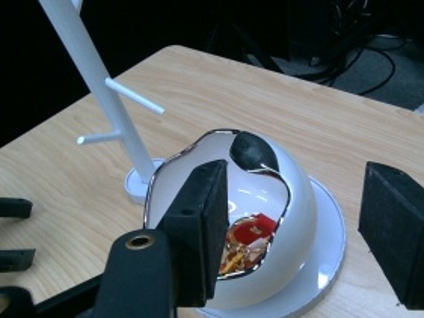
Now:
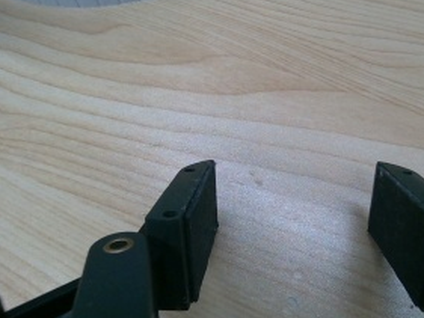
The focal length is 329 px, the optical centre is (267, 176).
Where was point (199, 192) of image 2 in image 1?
on the gripper
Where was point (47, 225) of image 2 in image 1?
out of view
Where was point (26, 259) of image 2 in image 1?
out of view
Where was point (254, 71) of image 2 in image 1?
out of view
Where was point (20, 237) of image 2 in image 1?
out of view
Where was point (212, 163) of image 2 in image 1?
on the gripper
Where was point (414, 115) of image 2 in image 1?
out of view
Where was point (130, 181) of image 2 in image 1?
out of view
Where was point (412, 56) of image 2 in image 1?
out of view
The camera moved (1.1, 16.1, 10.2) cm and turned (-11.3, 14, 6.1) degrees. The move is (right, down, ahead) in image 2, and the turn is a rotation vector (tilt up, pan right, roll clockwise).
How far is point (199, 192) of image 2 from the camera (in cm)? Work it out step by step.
In image 1: it moves with the camera, so can't triangulate
Depth by eye ≈ 7.8 cm
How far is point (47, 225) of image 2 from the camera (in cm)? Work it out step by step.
In image 1: out of view, so can't triangulate
Depth by eye ≈ 10.8 cm
